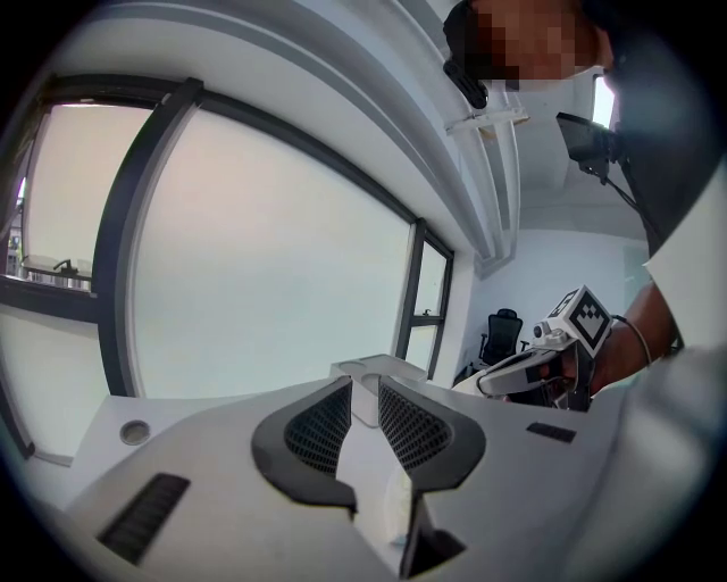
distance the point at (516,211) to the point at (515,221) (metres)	0.21
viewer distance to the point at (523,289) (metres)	2.34
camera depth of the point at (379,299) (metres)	1.25
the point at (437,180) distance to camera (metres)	1.03
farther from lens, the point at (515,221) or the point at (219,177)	point at (515,221)
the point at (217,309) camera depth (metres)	0.56
